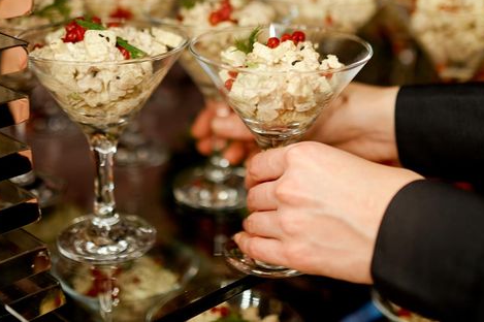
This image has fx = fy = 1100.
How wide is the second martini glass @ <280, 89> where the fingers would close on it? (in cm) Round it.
approximately 10 centimetres

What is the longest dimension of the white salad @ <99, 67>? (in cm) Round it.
approximately 10 centimetres

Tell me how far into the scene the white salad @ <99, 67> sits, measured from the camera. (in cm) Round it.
approximately 70 centimetres

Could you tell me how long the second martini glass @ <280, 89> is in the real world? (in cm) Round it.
approximately 16 centimetres

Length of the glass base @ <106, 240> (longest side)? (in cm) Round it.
approximately 7 centimetres

